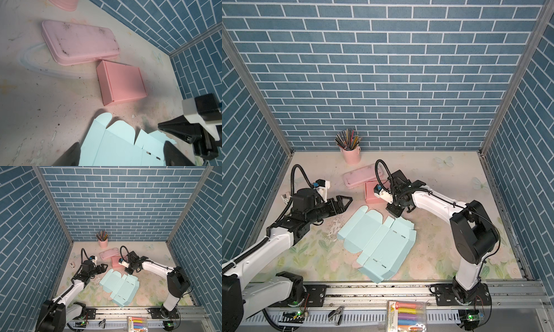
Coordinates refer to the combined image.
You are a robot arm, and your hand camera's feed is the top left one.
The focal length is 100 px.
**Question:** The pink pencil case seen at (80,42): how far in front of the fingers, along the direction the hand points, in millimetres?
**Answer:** about 198 millimetres

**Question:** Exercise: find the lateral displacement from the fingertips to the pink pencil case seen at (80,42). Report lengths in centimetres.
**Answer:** 9.8 centimetres to the left

